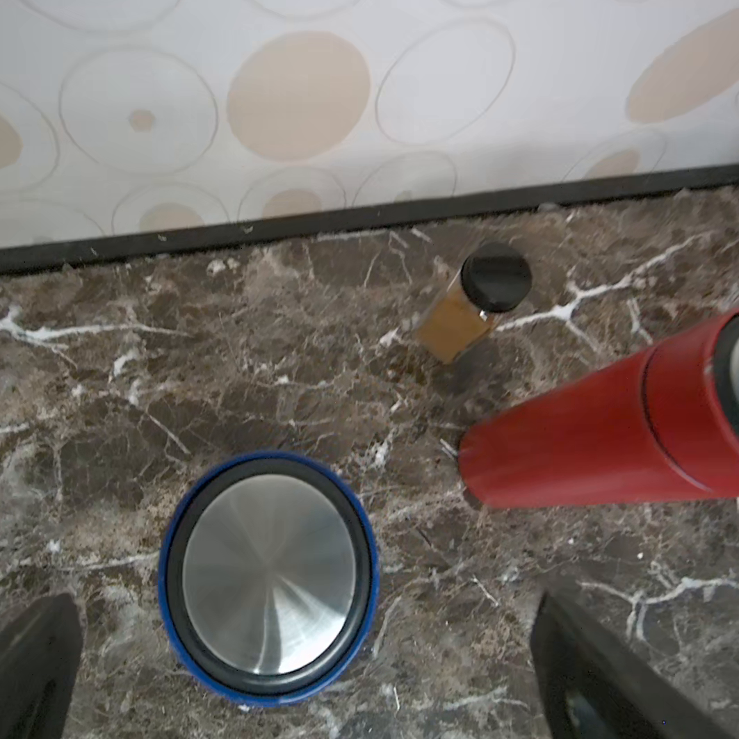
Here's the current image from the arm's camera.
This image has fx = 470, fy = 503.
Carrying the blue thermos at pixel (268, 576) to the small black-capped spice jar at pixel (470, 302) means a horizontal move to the right in the frame.
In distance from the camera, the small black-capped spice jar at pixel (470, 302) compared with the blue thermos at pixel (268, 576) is farther.
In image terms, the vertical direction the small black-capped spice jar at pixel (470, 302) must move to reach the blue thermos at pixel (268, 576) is down.
